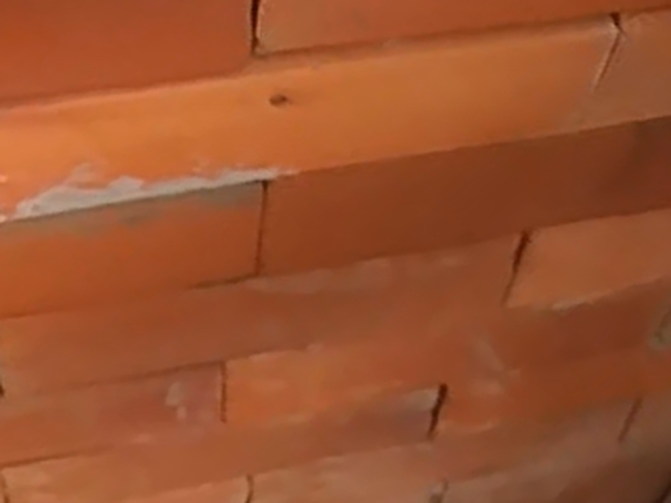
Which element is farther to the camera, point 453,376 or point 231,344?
point 453,376

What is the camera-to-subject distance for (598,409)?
0.698m

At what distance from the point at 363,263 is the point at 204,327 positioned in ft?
0.247

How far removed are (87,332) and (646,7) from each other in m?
0.257

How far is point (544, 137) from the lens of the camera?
46.9 centimetres

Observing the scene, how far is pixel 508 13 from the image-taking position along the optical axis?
40.4cm

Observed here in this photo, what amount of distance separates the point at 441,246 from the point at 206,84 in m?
0.160

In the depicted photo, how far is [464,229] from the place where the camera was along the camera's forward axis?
50.7 cm

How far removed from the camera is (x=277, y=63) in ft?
1.293

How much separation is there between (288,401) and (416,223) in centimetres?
13.7

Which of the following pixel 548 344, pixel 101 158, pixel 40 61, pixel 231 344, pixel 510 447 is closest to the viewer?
pixel 40 61

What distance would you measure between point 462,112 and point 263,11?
103 mm

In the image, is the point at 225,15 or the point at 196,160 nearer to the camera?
the point at 225,15

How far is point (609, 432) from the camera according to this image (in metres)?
0.732

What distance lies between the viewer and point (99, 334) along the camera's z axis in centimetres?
49.8

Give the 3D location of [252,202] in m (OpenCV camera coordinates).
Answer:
(-0.032, -0.019, 0.451)

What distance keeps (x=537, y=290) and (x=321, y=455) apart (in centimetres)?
16.3

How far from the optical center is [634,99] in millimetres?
463

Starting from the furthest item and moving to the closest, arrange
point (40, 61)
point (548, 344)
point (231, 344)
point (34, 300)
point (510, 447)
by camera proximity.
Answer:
point (510, 447) → point (548, 344) → point (231, 344) → point (34, 300) → point (40, 61)

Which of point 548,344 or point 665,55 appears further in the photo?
point 548,344

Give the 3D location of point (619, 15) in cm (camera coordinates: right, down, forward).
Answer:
(10.1, -8.4, 42.2)

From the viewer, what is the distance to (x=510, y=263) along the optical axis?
53.8 cm

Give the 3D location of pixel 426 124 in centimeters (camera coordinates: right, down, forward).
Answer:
(3.4, -4.8, 44.4)
